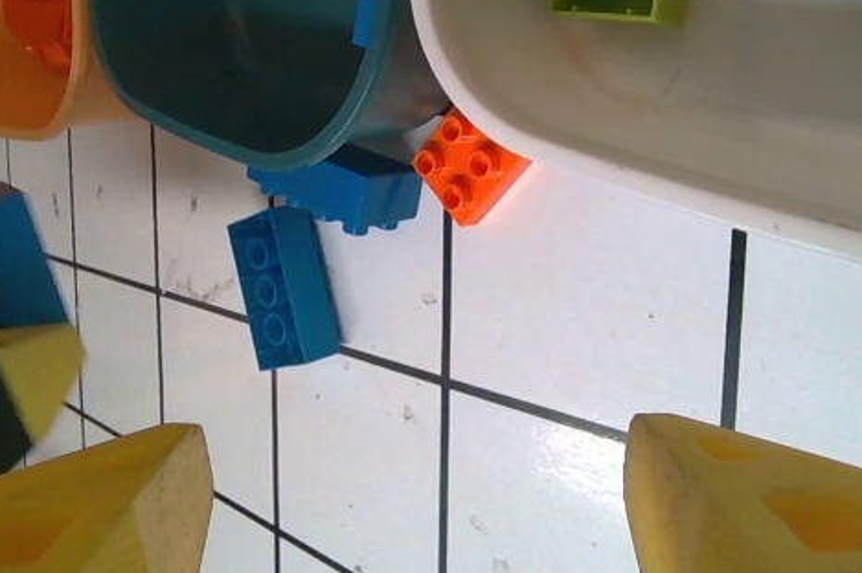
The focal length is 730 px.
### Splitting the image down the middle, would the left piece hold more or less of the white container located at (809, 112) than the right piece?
less

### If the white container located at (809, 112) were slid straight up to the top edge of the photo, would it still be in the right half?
yes

